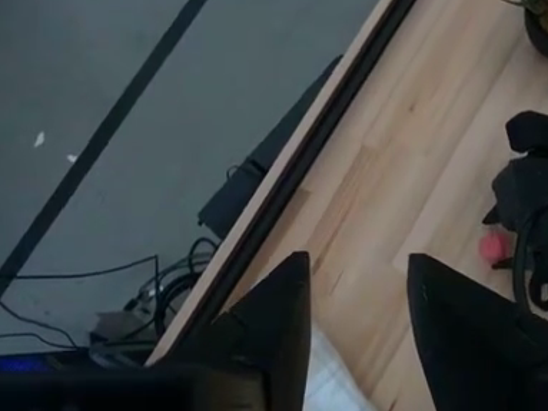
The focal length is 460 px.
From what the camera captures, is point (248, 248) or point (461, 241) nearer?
point (461, 241)

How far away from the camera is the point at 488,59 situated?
499mm

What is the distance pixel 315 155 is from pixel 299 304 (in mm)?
455

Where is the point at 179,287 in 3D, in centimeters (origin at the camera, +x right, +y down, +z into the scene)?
(-28.0, 24.4, 142.6)

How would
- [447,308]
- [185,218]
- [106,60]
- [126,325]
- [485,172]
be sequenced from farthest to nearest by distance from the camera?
[106,60]
[185,218]
[126,325]
[485,172]
[447,308]

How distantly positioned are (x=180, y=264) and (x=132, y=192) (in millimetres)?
332

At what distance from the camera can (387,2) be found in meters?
0.54

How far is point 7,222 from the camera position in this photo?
1.73 metres

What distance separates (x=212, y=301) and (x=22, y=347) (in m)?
1.35

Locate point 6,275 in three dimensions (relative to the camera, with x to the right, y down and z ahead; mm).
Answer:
(-910, 239, 1671)

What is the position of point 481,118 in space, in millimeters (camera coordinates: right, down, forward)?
(227, -95, 485)

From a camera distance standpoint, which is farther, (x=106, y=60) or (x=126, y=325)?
(x=106, y=60)

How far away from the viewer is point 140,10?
6.025 feet

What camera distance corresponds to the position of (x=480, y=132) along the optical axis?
0.48 metres

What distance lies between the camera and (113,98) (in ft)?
5.74

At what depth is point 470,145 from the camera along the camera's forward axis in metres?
0.48

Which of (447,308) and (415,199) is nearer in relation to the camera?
(447,308)

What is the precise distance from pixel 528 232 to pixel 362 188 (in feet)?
0.70

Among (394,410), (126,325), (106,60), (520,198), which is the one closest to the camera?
(520,198)

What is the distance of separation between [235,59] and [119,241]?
736 millimetres

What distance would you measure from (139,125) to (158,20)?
17.19 inches

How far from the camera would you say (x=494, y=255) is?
17.41 inches

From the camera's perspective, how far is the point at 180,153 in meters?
1.60
